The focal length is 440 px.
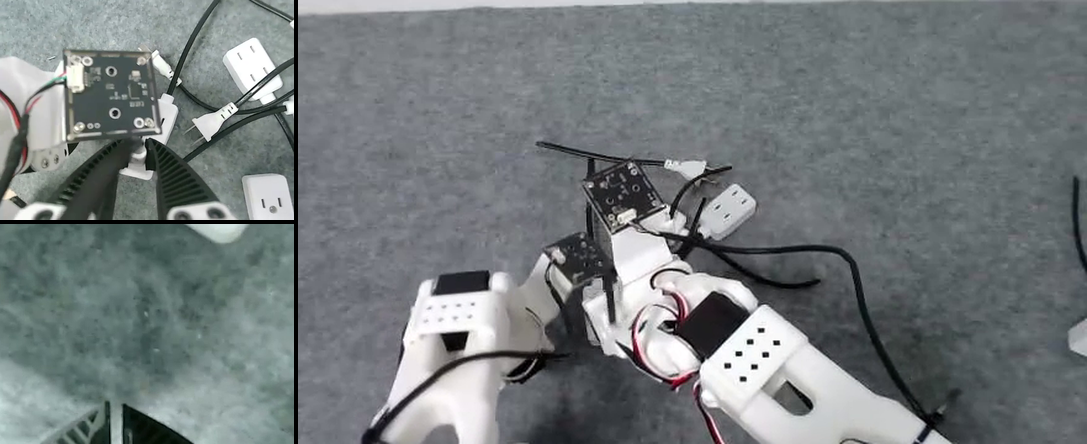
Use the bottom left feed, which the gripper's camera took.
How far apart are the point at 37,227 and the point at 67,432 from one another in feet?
0.166

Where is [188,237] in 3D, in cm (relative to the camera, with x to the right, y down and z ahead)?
(1.0, -2.4, 10.9)

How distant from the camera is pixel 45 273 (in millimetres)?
113

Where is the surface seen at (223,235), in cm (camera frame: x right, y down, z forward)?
(1.6, -2.0, 9.0)

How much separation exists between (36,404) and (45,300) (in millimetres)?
32

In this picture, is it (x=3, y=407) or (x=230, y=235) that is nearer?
(x=230, y=235)

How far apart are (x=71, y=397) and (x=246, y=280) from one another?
0.058 m

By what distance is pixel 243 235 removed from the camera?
0.358 feet

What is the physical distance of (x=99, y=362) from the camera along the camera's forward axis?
0.399ft

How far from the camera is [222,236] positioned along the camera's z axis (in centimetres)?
9.0

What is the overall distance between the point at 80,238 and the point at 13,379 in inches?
1.75

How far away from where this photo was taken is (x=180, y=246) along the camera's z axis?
0.361 feet

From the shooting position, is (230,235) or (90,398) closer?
(230,235)

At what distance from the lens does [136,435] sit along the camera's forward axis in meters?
0.109

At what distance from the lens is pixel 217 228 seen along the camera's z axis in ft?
0.291

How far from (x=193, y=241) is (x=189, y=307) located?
17 millimetres

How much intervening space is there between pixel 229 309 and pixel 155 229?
29 mm

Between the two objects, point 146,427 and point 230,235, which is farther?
point 146,427

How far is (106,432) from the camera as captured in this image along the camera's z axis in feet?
0.369

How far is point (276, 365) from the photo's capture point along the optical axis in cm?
12.2

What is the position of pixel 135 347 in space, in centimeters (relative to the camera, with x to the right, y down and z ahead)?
(-0.3, 0.4, 12.0)
